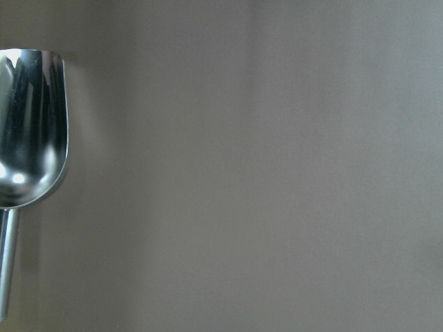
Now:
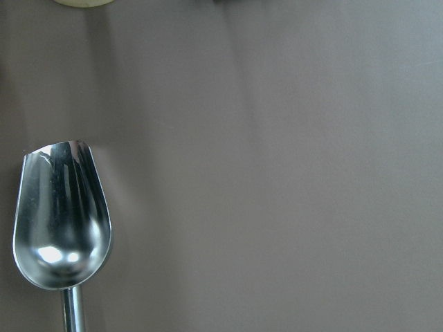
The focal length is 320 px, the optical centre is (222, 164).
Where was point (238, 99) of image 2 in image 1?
[241, 53]
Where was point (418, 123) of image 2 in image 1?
[423, 129]
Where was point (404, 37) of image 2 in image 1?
[436, 33]
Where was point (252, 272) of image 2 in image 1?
[209, 242]
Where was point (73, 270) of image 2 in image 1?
[16, 192]
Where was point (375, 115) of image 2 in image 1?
[381, 109]
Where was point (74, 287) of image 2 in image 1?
[11, 209]
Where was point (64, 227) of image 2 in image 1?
[16, 144]
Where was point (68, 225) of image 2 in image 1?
[22, 144]
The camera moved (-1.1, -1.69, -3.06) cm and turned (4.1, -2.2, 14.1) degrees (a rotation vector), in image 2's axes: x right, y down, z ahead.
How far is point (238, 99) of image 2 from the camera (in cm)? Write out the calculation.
Match in image 1: (241, 53)
Lens distortion: small
Without the rotation = (241, 53) rotated by (-4.1, 2.2, -14.1) degrees = (228, 75)
Disparity in y = 75 − 99 = -24 px
Pixels from centre = 75 − 164 = -89 px
Depth = (focal length × move down − pixels from centre × move ahead) ÷ disparity = (320 × (-1.69) − (-89) × (-3.06)) ÷ (-24) = (-540.8 − 272.34) ÷ (-24) = -813.14 ÷ (-24) = 33.9 cm
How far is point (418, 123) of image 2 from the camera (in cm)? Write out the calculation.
Match in image 1: (423, 129)
Lens distortion: small
Without the rotation = (423, 129) rotated by (-4.1, 2.2, -14.1) degrees = (426, 101)
Disparity in y = 101 − 123 = -22 px
Pixels from centre = 101 − 164 = -63 px
Depth = (focal length × move down − pixels from centre × move ahead) ÷ disparity = (320 × (-1.69) − (-63) × (-3.06)) ÷ (-22) = (-540.8 − 192.78) ÷ (-22) = -733.58 ÷ (-22) = 33.3 cm
